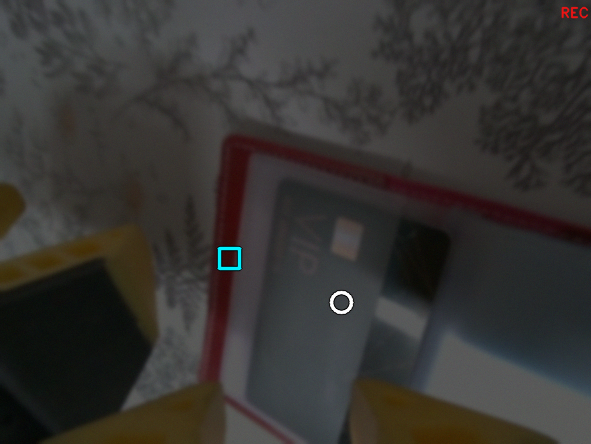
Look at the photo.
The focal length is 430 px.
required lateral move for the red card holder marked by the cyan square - left
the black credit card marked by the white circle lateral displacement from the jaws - right: 18 millimetres
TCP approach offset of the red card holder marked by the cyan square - 76 millimetres
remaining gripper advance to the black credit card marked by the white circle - 47 millimetres
